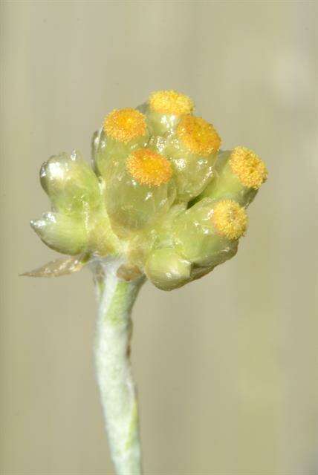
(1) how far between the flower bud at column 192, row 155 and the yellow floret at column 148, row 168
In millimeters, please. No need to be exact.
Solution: 2
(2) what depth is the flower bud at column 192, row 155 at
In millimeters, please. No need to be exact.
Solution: 53
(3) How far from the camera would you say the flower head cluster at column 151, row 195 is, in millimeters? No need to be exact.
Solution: 53
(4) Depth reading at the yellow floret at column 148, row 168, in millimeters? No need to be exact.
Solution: 52
